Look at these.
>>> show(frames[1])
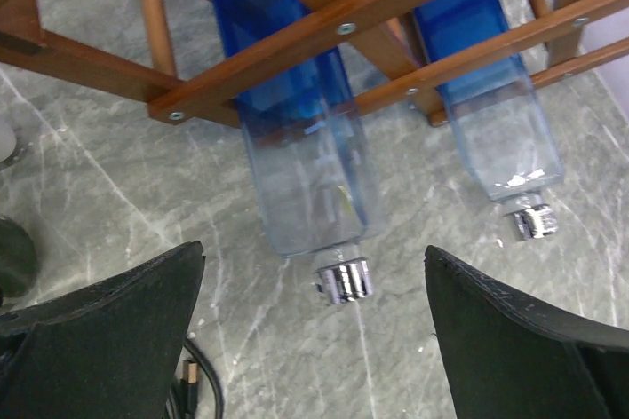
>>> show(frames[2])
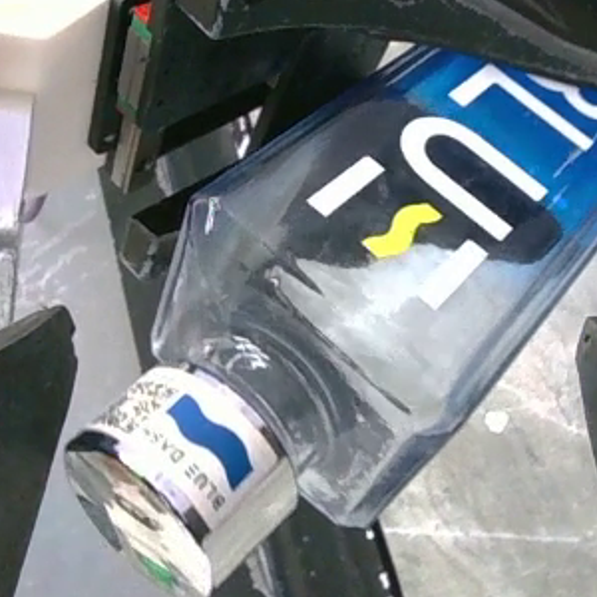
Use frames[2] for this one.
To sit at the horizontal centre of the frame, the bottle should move left.
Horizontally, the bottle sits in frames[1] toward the right.
